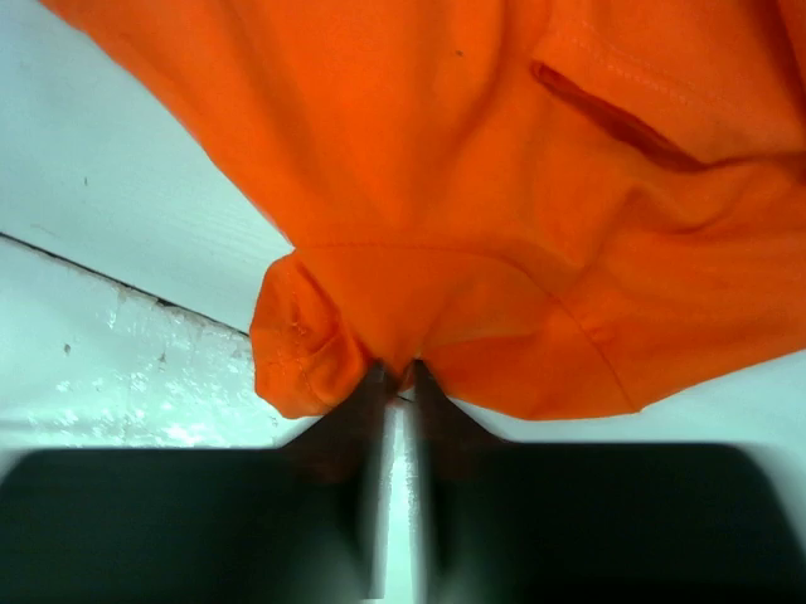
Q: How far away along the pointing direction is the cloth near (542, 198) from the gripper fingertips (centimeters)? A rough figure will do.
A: 8 cm.
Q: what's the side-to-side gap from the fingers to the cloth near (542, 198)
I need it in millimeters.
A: 56 mm right.
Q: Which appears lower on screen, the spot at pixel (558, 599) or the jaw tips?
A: The spot at pixel (558, 599).
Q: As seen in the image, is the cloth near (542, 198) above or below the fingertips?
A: Above.
